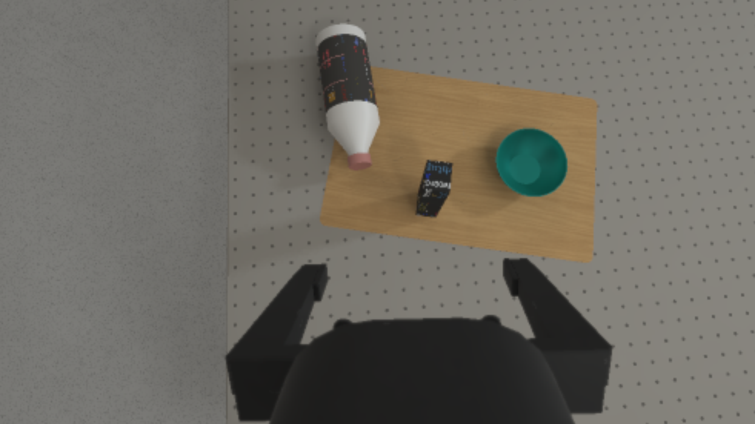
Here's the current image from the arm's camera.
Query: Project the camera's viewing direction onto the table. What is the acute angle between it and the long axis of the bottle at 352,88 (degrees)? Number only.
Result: 5
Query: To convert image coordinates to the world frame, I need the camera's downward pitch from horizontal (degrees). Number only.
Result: 78
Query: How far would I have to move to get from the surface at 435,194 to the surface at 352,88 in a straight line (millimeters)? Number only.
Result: 187
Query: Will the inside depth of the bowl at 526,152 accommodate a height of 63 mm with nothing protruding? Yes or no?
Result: No
